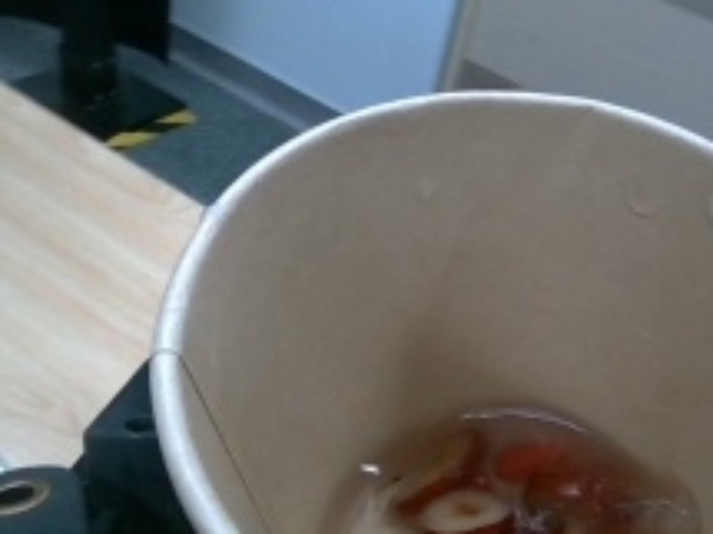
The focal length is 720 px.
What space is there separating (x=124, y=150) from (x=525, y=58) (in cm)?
88.1

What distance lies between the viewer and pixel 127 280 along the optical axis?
475mm

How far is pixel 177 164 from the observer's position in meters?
1.65

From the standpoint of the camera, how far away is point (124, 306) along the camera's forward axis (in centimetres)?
45.6

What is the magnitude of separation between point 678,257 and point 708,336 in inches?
0.45

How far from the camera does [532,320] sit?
0.12m

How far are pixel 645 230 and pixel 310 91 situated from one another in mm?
1779

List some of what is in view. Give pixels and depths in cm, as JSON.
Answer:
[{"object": "paper cup", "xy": [532, 383], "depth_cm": 13.4}]

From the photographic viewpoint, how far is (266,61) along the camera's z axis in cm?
185.8

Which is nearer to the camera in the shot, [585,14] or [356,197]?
[356,197]

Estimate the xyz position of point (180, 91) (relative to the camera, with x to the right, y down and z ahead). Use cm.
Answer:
(-43.5, -44.1, 188.3)

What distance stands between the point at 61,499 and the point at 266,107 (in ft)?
6.14

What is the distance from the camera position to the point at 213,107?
72.98 inches

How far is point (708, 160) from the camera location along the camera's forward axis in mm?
87

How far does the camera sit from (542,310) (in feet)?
0.40

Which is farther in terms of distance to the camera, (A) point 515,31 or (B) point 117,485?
(A) point 515,31

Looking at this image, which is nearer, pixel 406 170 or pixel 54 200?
pixel 406 170

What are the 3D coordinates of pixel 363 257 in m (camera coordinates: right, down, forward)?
(0.001, -0.001, 0.106)
